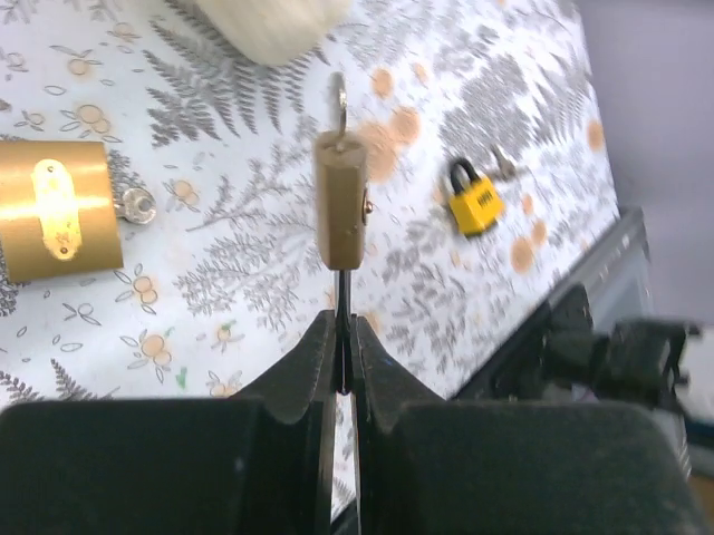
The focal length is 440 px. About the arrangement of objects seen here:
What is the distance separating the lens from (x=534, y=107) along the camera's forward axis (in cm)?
47.0

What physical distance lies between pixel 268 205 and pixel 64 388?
0.158m

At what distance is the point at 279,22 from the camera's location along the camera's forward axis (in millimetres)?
226

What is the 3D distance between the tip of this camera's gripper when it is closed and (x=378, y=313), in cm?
20.8

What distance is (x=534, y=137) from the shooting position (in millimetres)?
473

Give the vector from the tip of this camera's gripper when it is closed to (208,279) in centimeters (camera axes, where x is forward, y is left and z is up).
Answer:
(12.3, 8.6, 1.3)

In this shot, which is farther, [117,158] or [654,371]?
[654,371]

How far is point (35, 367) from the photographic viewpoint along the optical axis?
223 mm

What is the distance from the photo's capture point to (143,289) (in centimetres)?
25.1

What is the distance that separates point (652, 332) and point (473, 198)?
21.2 cm

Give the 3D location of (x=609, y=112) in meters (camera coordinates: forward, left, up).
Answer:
(0.577, -0.349, 0.213)

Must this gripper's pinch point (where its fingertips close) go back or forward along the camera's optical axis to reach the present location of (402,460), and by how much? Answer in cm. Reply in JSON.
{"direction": "back", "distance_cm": 10.2}

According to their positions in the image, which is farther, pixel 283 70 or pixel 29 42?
pixel 283 70

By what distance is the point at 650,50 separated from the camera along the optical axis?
517 mm

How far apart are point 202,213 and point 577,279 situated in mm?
465

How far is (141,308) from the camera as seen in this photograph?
0.823ft

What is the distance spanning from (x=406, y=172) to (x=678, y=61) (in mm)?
399

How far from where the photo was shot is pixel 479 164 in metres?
0.420

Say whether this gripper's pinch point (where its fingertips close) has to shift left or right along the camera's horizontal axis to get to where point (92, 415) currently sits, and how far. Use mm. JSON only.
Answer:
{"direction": "left", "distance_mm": 18}

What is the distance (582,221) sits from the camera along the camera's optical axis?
0.542 meters

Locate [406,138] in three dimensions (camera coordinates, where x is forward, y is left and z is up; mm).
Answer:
(364, -49, 111)

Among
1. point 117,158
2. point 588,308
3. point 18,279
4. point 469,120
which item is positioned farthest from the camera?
point 588,308

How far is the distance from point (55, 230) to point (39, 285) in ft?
0.110

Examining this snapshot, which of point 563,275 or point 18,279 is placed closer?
point 18,279

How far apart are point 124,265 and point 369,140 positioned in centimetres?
19.9

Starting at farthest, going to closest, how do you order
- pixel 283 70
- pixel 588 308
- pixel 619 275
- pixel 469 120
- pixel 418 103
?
pixel 619 275 > pixel 588 308 > pixel 469 120 > pixel 418 103 > pixel 283 70

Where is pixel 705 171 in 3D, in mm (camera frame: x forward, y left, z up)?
(547, -452, 127)
